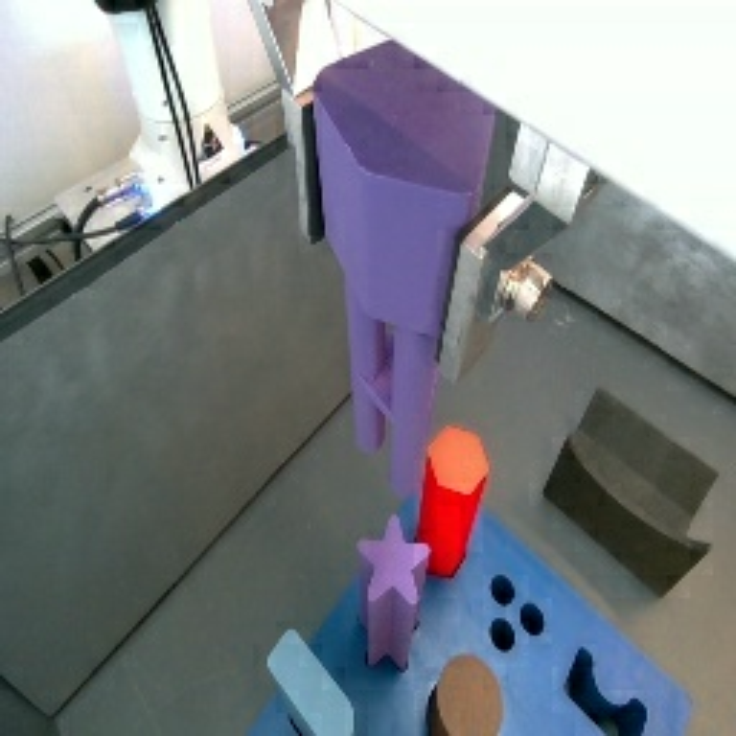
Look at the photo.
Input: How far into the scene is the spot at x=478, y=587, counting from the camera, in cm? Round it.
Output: Around 36 cm.
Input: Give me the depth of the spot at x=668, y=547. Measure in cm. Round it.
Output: Maybe 37 cm.
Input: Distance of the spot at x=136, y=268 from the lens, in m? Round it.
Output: 0.40 m from the camera.
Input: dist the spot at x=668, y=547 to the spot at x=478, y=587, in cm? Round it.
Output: About 16 cm apart.
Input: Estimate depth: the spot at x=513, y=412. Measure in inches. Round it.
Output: It's about 20 in away.
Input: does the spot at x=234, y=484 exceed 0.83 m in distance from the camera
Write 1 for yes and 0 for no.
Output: 0
